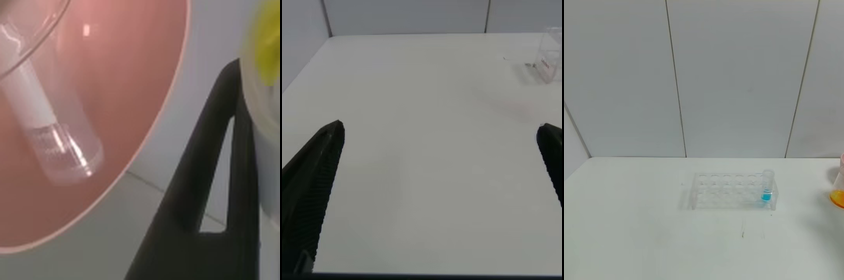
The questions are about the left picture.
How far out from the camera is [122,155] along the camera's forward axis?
29.3 centimetres

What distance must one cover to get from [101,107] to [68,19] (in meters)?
0.051

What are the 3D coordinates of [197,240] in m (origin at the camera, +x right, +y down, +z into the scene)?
(0.009, 0.015, 0.079)

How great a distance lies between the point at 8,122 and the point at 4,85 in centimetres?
2.2

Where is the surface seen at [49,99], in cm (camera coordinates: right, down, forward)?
(-4.3, -2.1, 27.3)

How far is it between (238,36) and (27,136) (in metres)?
0.145

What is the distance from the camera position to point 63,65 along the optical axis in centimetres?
28.4

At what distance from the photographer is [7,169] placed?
272 mm

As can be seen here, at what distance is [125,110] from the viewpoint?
0.974 ft

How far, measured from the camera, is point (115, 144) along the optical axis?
29.4 centimetres

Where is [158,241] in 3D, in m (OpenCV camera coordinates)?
(0.003, 0.015, 0.080)

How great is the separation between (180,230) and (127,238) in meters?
0.433

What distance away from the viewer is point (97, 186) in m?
0.282

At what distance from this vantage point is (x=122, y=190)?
1.562 ft

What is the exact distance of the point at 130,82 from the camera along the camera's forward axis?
296 millimetres

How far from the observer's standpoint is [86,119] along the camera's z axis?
279mm

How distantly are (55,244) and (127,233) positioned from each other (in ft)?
0.365
